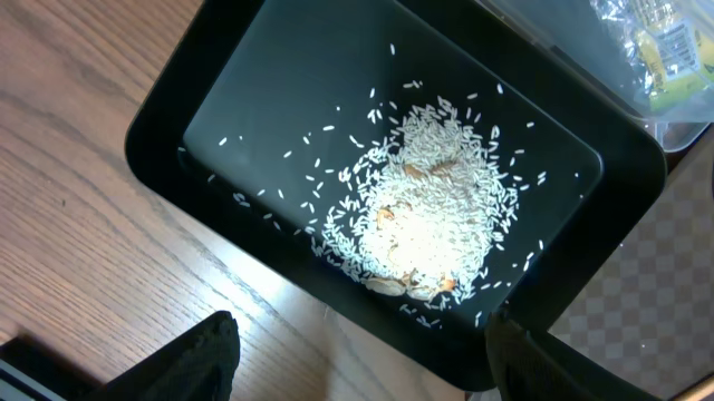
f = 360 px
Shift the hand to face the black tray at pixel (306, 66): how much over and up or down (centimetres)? Left: 3.4cm, up: 4.8cm.
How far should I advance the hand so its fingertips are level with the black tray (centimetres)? 17.8cm.
